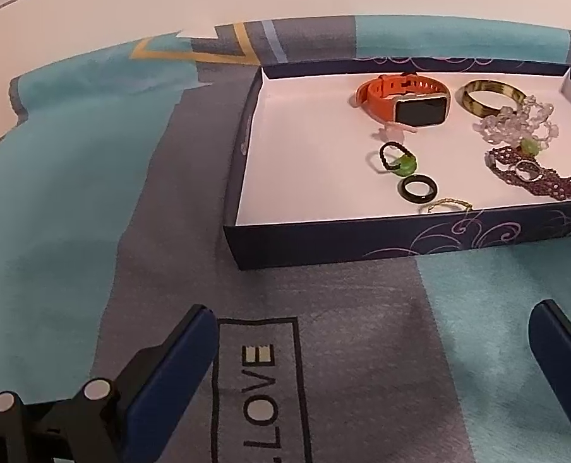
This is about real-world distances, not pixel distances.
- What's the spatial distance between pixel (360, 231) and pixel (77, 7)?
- Roughly 416 mm in a straight line.
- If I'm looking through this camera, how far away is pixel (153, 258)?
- 212 mm from the camera.
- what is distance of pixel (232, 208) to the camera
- 194 mm from the camera.
